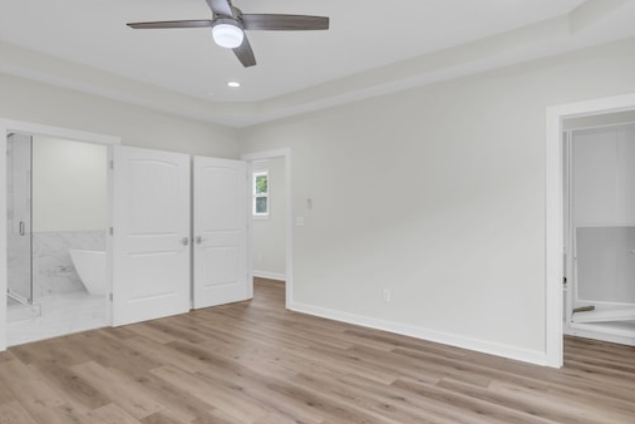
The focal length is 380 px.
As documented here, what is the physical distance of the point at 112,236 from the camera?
4373mm

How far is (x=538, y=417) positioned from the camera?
2.41m

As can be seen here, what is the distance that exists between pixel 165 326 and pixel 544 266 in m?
3.94

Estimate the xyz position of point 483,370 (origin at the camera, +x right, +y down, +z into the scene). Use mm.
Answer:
(1364, 1303, 3124)

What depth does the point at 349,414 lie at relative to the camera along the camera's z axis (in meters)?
2.43

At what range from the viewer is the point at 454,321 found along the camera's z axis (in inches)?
147

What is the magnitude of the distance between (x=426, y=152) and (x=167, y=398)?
318cm

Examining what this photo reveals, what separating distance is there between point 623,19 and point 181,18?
3.22m

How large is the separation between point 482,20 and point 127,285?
176 inches

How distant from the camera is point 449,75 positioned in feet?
12.1

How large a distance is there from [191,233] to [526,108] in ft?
13.6

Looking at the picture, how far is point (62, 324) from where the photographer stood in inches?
174

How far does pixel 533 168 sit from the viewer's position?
130 inches

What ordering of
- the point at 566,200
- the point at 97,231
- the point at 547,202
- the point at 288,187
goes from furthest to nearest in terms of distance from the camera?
1. the point at 97,231
2. the point at 288,187
3. the point at 566,200
4. the point at 547,202

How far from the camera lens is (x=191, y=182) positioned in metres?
5.15

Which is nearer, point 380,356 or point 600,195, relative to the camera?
point 380,356

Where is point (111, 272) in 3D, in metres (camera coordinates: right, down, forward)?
(-2.40, 0.71, 4.39)

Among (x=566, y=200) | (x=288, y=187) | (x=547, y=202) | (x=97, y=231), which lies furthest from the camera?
(x=97, y=231)

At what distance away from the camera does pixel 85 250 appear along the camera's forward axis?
6.38 metres

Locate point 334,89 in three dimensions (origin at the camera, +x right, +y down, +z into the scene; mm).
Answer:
(192, -1389, 4326)

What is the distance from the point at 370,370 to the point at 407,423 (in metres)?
0.80

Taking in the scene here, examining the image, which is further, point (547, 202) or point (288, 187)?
point (288, 187)

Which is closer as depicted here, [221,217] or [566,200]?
[566,200]
